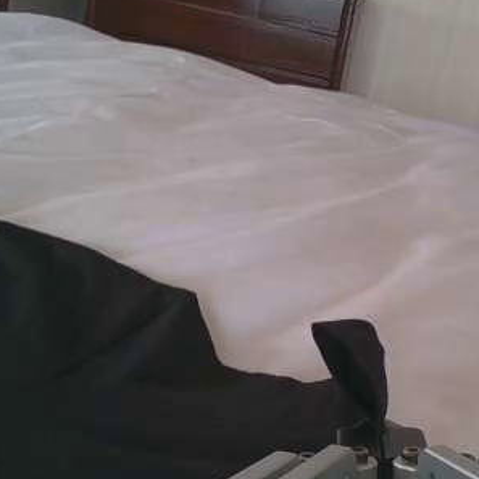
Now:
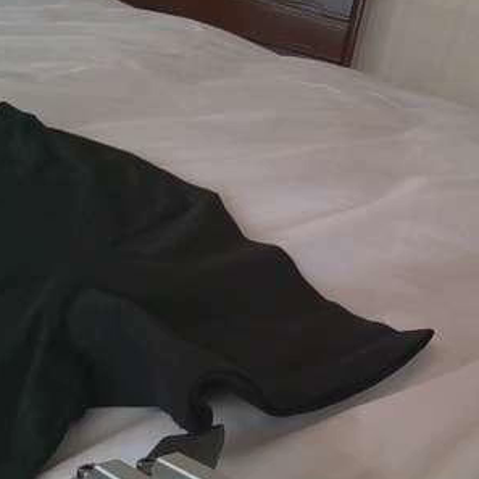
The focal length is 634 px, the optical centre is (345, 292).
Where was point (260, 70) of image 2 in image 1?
[246, 105]
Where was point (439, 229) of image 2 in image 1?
[462, 314]
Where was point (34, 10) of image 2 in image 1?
out of view
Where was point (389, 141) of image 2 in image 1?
[392, 188]
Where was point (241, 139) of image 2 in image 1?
[224, 204]
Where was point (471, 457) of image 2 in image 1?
out of view
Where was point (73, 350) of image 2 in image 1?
out of view
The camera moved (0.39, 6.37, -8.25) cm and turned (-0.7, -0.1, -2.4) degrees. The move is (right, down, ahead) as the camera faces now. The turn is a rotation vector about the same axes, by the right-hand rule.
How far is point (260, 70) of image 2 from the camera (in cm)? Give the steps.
In image 1: (246, 105)
Lens distortion: small
With the camera's turn undone = (246, 105) rotated by (0.7, 0.1, 2.4) degrees = (255, 93)
Parallax in y = 93 - 70 = 23 px
Pixels from centre = 93 - 292 = -199 px
Depth = (focal length × move down - pixels from centre × move ahead) / parallax = (634 × 6.37 - (-199) × (-8.25)) / 23 = (4038.58 - 1641.75) / 23 = 2396.83 / 23 = 104.2 cm
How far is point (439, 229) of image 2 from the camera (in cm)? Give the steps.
In image 1: (462, 314)
Lens distortion: small
With the camera's turn undone = (462, 314) rotated by (0.7, 0.1, 2.4) degrees = (462, 311)
Parallax in y = 311 - 229 = 82 px
Pixels from centre = 311 - 292 = 19 px
Depth = (focal length × move down - pixels from centre × move ahead) / parallax = (634 × 6.37 - 19 × (-8.25)) / 82 = (4038.58 - (-156.75)) / 82 = 4195.33 / 82 = 51.2 cm
